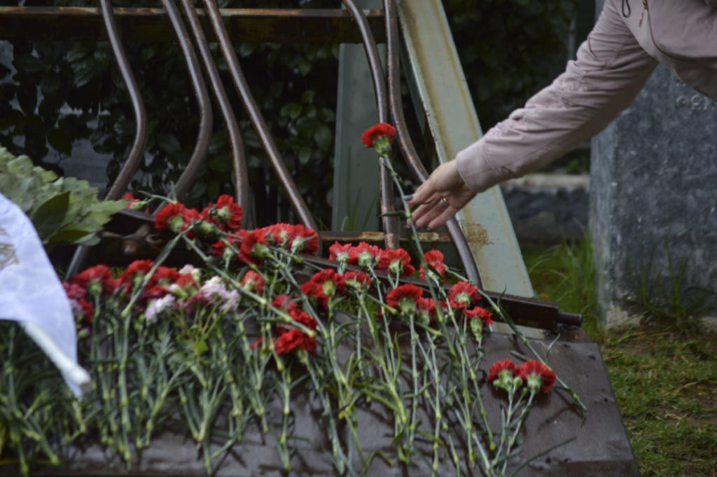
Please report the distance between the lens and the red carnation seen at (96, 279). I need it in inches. 67.2 in
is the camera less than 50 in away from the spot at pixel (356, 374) No
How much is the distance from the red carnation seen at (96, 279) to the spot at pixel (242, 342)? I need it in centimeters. 24.1 cm
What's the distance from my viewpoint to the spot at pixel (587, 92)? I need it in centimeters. 217.0 cm
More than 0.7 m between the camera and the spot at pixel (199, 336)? Yes
